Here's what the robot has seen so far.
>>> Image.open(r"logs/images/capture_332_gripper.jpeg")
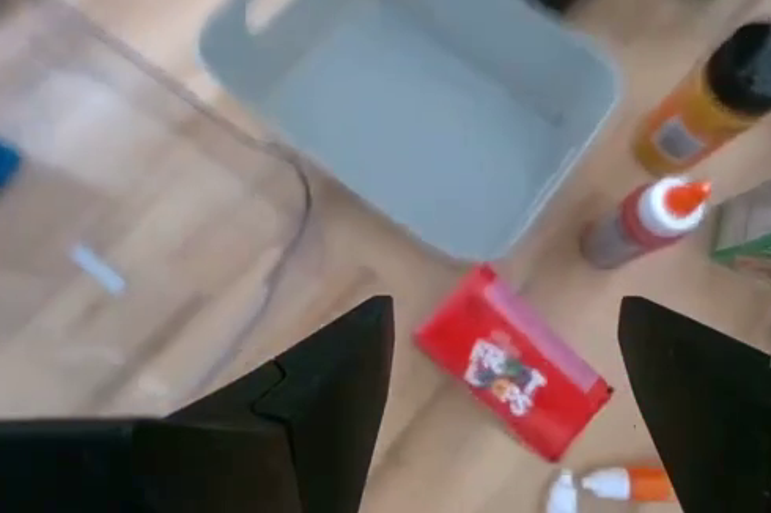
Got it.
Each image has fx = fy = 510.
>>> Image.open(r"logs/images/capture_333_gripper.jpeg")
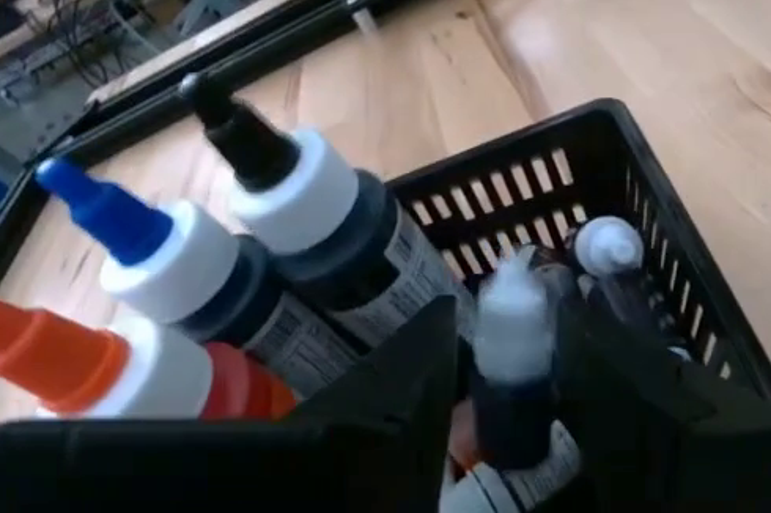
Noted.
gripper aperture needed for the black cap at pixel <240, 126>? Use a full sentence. Width-wise, the black cap at pixel <240, 126> comes in at 1.1 centimeters.
